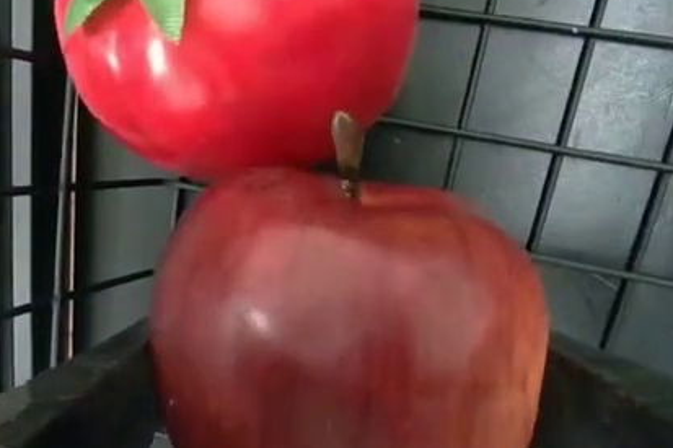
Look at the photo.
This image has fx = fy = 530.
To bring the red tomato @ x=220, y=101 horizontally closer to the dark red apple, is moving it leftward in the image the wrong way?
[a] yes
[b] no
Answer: a
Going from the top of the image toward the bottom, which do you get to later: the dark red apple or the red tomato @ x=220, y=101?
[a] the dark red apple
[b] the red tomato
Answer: a
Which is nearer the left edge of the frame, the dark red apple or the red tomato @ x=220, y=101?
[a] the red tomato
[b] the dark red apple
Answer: a
